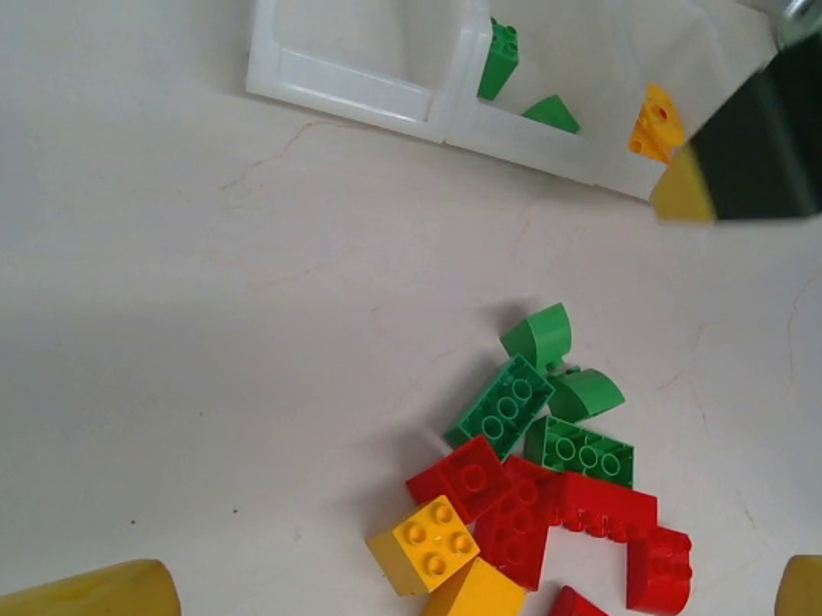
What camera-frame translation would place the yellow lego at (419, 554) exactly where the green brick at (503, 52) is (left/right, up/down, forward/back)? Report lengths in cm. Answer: right by 4.6 cm, up by 29.7 cm, forward by 15.1 cm
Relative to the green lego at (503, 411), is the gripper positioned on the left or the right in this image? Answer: left
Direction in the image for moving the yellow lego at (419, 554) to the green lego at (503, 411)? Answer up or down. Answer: up
